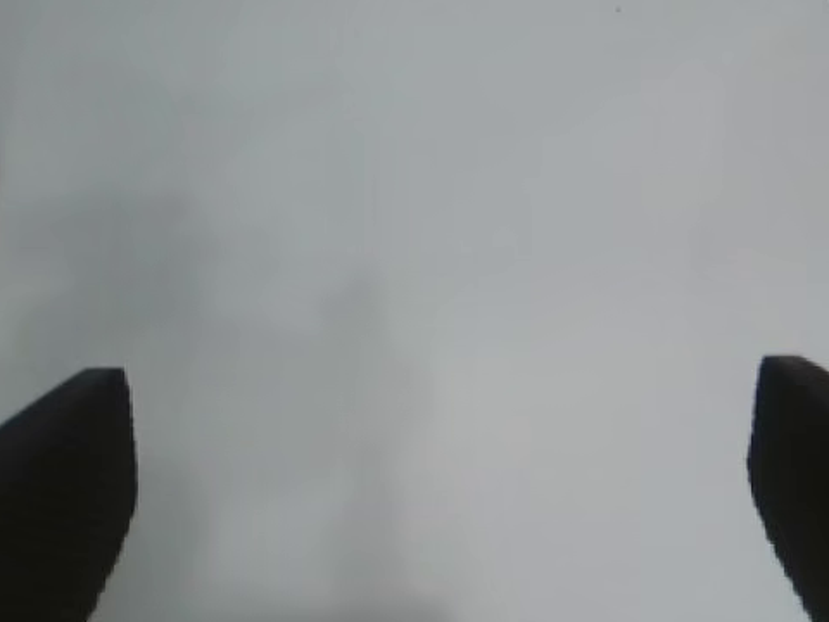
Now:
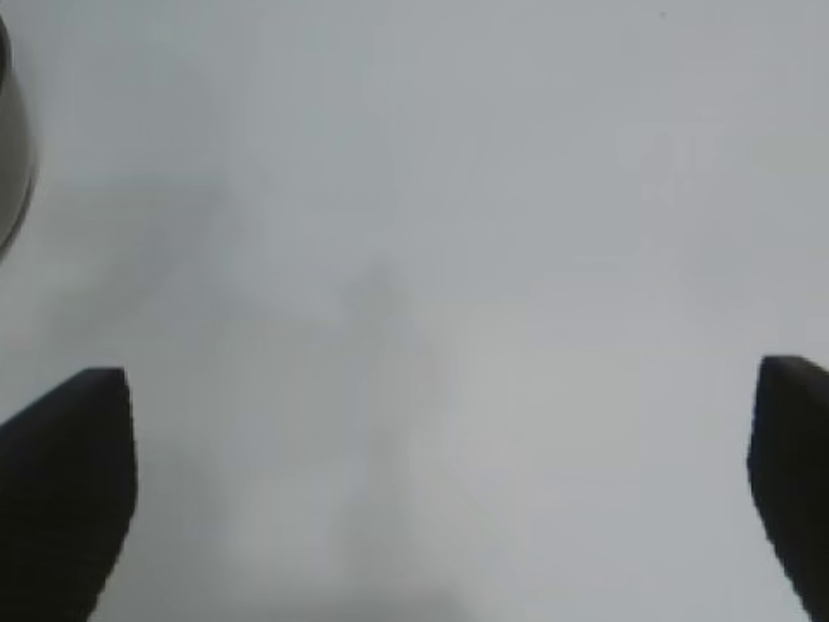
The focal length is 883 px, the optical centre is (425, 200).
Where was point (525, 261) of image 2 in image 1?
[498, 262]
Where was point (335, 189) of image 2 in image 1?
[303, 196]
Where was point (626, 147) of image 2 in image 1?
[592, 144]
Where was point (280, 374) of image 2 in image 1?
[255, 386]
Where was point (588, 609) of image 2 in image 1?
[576, 608]
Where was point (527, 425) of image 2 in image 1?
[507, 426]
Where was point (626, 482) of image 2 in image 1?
[608, 479]
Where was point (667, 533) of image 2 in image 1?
[651, 527]
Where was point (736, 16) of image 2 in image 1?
[695, 10]
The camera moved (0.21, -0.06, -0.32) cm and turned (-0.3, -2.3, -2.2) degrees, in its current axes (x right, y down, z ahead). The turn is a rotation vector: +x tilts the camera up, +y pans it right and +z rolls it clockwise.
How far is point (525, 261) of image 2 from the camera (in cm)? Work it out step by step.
In image 1: (498, 262)
Lens distortion: small
With the camera's turn undone = (498, 262) rotated by (0.3, 2.3, 2.2) degrees = (531, 261)
Disparity in x = 531 - 525 = 6 px, too small to triangulate
Estimated depth ≈ 40.7 cm
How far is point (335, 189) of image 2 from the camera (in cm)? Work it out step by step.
In image 1: (303, 196)
Lens distortion: small
With the camera's turn undone = (303, 196) rotated by (0.3, 2.3, 2.2) degrees = (339, 187)
Disparity in x = 339 - 335 = 4 px, too small to triangulate
Estimated depth ≈ 44.0 cm
